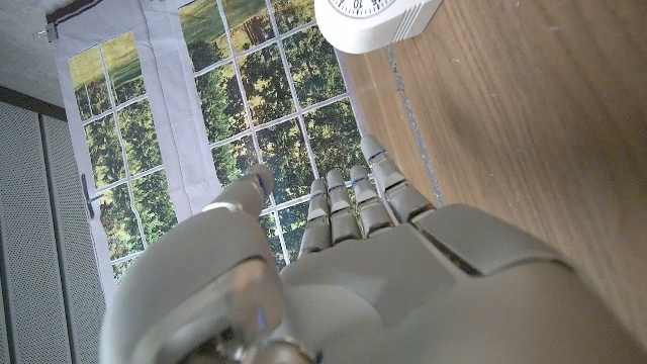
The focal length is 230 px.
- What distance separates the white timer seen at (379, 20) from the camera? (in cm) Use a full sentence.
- The camera is separated from the white timer seen at (379, 20) by 17.2 cm.
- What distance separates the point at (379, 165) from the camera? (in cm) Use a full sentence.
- The estimated depth of the point at (379, 165) from the camera is 13.9 cm.
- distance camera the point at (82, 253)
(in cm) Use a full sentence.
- The camera sees the point at (82, 253) at a depth of 117.3 cm.
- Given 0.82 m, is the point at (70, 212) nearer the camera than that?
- no
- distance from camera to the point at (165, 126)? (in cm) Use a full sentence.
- In camera coordinates, the point at (165, 126) has a depth of 64.0 cm.
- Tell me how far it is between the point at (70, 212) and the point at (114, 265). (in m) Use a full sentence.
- The straight-line distance between the point at (70, 212) and the point at (114, 265) is 0.896 m.
